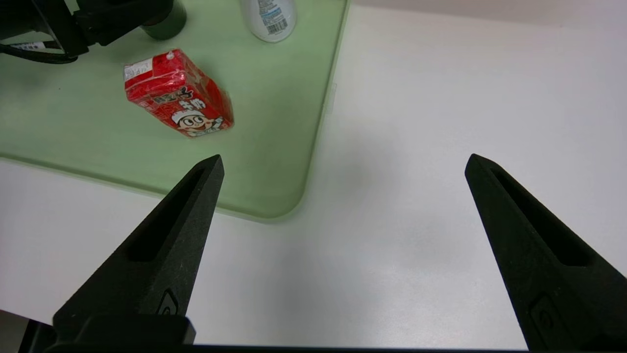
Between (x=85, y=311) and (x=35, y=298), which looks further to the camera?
(x=35, y=298)

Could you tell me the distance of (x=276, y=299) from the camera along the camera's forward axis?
0.280 metres

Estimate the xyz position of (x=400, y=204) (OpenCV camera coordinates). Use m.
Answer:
(0.075, 0.023, 0.279)

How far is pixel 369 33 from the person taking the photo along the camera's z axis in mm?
308

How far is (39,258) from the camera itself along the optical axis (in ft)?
1.029

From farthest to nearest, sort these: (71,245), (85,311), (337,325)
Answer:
(71,245), (337,325), (85,311)

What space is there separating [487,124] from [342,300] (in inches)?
7.92

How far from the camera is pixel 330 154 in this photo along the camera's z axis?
11.57 inches

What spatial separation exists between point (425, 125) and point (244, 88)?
0.176 meters

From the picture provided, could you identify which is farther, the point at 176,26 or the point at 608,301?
the point at 176,26

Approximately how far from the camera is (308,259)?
28.1cm

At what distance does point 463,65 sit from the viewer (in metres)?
0.292

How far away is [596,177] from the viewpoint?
0.263 m

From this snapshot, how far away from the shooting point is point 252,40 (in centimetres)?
32.0

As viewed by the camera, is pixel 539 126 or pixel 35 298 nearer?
pixel 539 126

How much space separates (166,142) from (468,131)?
285 millimetres

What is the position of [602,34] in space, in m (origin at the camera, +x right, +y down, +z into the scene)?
(0.255, -0.129, 0.281)

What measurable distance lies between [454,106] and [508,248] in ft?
0.753

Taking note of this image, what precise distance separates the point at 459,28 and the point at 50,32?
33.7cm

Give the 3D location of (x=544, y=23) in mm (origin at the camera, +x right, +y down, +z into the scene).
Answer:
(210, -142, 289)

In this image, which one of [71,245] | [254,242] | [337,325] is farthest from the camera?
[71,245]

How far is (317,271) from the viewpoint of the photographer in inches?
10.98

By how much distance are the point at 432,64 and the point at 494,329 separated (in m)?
0.234
